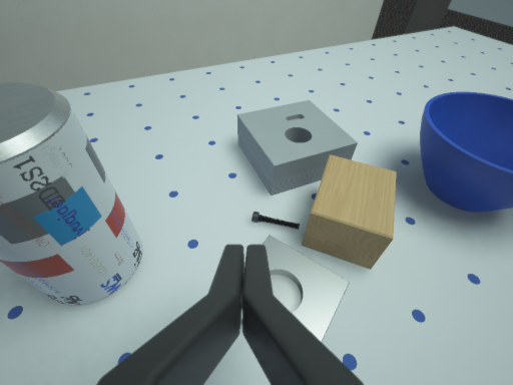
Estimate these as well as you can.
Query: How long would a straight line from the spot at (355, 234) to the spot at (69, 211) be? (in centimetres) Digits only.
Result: 16.4
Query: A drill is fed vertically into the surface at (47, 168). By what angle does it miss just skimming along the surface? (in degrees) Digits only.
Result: 0
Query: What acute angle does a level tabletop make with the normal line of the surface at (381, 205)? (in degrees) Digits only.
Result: 90
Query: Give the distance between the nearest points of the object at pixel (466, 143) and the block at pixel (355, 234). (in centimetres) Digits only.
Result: 3.5
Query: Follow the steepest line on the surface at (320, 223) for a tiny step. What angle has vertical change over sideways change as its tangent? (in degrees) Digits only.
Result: 90
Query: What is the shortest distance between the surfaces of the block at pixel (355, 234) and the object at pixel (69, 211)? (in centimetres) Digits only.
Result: 12.1
